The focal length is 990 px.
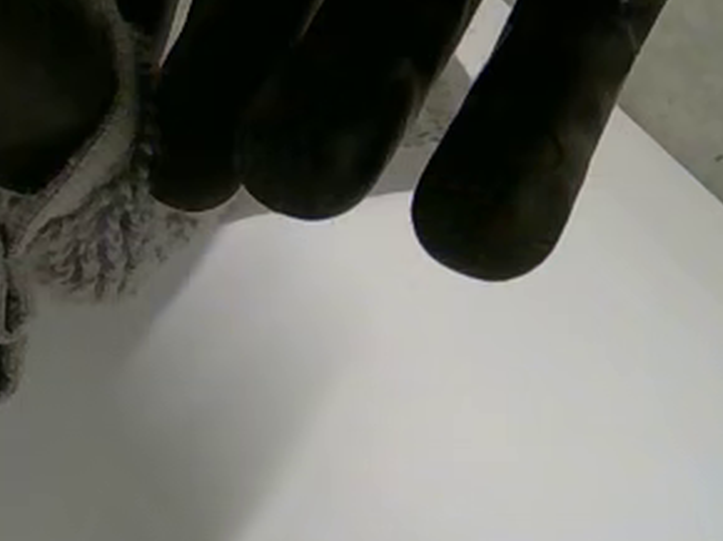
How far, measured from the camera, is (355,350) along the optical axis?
28.9 cm

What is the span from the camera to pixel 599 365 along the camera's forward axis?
39.9 cm

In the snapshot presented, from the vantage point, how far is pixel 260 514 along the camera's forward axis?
9.07 inches

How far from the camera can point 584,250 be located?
0.473m

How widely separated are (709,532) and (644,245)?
196mm

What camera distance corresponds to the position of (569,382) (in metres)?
0.373

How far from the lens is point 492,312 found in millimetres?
364

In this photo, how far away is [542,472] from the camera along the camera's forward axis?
12.63 inches

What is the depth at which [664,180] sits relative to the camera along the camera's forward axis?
62.5 centimetres

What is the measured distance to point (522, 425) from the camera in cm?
33.2

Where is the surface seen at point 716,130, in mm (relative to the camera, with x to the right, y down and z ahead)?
(215, -86, 655)

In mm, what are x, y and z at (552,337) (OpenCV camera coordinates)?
(70, 25, 387)

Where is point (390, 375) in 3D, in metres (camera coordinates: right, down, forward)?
(0.008, 0.031, 0.295)
